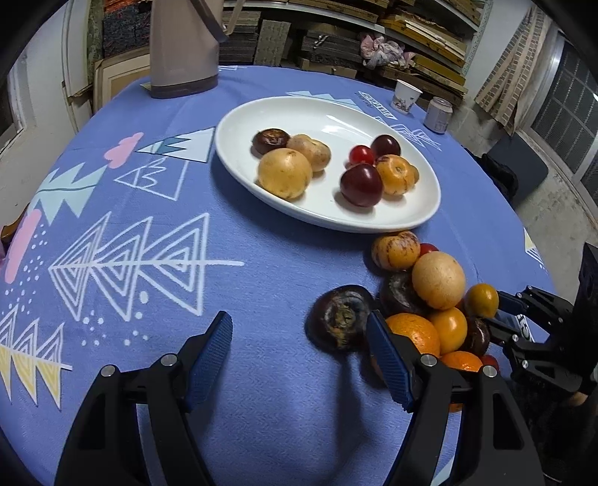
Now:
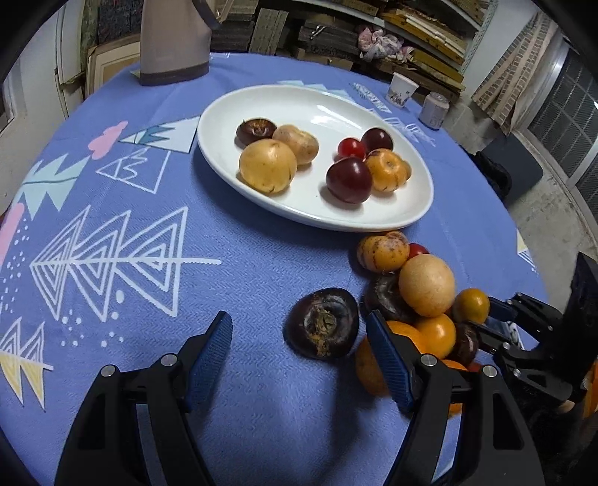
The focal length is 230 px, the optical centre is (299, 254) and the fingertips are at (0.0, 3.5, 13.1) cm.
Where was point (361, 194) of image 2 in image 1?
[373, 198]
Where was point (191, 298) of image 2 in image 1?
[216, 297]
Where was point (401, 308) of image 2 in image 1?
[415, 303]
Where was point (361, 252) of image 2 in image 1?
[376, 251]
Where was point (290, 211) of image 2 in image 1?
[308, 214]
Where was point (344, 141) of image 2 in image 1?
[355, 149]
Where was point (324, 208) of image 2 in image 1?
[339, 211]
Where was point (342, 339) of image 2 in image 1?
[362, 332]
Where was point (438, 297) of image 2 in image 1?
[448, 289]
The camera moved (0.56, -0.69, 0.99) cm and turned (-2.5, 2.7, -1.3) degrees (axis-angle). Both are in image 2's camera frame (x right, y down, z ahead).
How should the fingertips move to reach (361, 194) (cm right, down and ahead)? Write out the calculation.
Match in image 1: (373, 198)
Lens distortion: small
Corrected for the turn = (373, 198) rotated by (2.5, -2.7, 1.3) degrees = (363, 190)
Shift in y = 190 − 194 = -4 px, too small to triangulate
Estimated depth ≈ 18.1 cm
Right of the camera ≈ 5.1 cm
Down from the camera ≈ -5.0 cm
From the fingertips = (right, down, depth) − fingertips = (5.1, -5.0, 18.1) − (0.0, 3.5, 13.1) = (5.1, -8.5, 5.0) cm
Is that point where the fingertips would close? no
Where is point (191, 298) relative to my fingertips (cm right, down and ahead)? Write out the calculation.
Match in image 1: (216, 297)
Lens distortion: too large to triangulate
Estimated depth ≈ 13.4 cm
Right of the camera ≈ -6.9 cm
Down from the camera ≈ 2.8 cm
From the fingertips = (right, down, depth) − fingertips = (-6.9, 2.8, 13.4) − (0.0, 3.5, 13.1) = (-6.9, -0.7, 0.3) cm
Is that point where the fingertips would close? no
